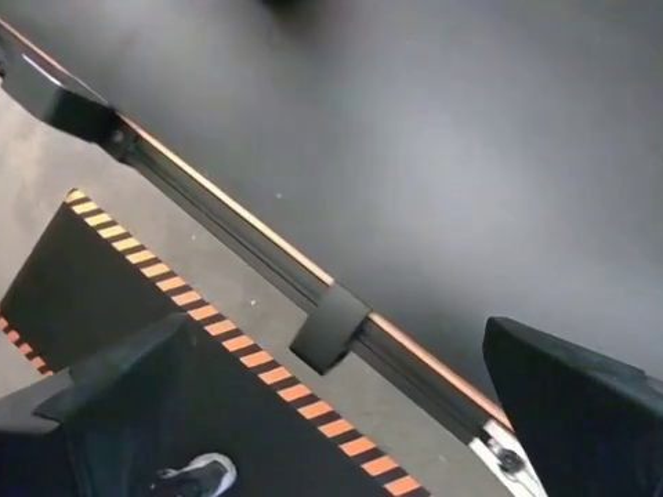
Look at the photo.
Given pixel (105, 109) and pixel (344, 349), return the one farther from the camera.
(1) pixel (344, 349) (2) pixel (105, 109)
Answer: 2
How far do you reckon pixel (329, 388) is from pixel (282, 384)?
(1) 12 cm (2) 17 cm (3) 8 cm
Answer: 1
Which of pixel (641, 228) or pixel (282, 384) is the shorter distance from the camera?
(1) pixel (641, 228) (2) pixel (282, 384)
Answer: 1
